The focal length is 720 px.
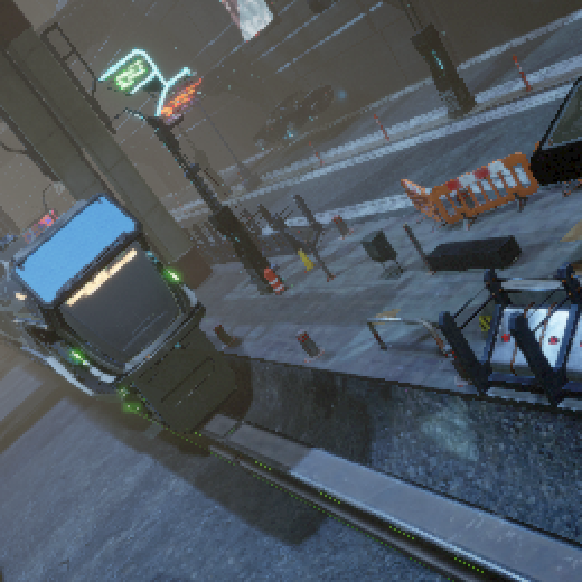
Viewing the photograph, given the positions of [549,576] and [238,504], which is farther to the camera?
[238,504]

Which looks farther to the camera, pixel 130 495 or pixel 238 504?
pixel 130 495

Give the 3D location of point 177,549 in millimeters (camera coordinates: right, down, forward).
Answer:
(-2178, 5007, 13062)

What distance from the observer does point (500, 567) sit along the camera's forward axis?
24.3 feet

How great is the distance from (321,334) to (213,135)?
109 feet

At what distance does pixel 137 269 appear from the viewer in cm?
1647

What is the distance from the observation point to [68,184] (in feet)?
76.2

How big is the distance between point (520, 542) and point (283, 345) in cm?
864

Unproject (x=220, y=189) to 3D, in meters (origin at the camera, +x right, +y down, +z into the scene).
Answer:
(-3.64, -4.66, 37.36)

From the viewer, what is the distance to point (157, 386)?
1496cm

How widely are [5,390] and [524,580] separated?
124 ft

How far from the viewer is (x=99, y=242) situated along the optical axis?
14651 mm

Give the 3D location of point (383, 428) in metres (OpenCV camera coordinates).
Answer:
(1.50, 2.31, 11.75)

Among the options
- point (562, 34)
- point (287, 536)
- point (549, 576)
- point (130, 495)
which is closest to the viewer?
point (549, 576)

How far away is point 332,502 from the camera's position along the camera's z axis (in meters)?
11.1

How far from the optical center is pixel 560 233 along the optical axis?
12434 mm

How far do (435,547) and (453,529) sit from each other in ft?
1.02

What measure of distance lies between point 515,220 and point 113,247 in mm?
7552

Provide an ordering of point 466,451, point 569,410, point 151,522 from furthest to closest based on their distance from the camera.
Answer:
point 151,522
point 466,451
point 569,410

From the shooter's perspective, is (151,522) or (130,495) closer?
(151,522)

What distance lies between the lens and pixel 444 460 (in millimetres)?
10305

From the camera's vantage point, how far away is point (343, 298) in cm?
1585

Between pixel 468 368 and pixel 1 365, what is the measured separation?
45854 mm
